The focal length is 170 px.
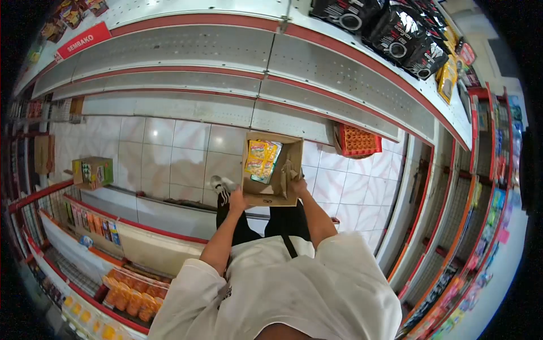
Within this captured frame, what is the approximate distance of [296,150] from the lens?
30.54 inches

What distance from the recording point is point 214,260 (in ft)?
1.256

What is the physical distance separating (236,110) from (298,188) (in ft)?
2.204

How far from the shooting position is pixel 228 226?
0.504 meters

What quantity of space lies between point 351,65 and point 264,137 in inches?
20.21

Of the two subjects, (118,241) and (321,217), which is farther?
(118,241)

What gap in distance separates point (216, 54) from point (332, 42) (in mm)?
335

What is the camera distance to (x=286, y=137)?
2.608ft

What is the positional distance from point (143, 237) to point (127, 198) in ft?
1.537

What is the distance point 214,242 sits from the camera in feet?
1.387

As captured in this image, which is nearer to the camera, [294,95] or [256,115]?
[294,95]

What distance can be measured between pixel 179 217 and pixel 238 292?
1.141 metres

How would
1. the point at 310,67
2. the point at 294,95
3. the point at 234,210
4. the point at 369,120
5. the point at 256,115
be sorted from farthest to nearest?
the point at 256,115
the point at 369,120
the point at 294,95
the point at 234,210
the point at 310,67

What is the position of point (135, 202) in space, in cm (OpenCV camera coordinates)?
(-107.5, 25.7, 109.9)

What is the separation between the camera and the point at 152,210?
1144 millimetres

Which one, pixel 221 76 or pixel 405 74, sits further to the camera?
pixel 221 76

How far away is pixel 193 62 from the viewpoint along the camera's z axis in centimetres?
39.8

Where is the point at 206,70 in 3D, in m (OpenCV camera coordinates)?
(-0.172, -0.285, 0.410)

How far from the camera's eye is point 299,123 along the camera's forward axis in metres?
1.134

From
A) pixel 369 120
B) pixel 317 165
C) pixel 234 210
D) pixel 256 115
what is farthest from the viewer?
pixel 317 165

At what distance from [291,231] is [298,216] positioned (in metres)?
0.120

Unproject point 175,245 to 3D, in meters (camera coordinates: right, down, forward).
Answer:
(-0.555, 0.450, 0.880)

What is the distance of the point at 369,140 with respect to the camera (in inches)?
42.94
